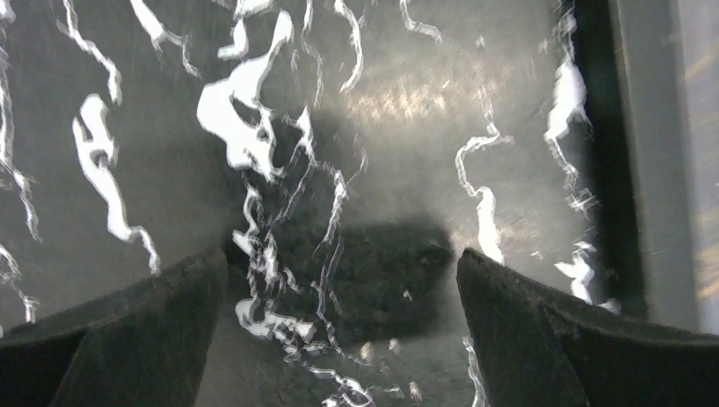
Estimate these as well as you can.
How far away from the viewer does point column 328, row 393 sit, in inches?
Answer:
6.3 inches
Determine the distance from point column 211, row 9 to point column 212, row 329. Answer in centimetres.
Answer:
11.3 centimetres
